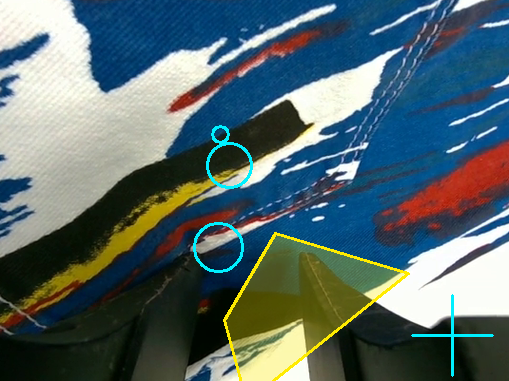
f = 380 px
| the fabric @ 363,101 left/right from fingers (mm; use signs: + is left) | -39 |
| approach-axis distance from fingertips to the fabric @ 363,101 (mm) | 27 |
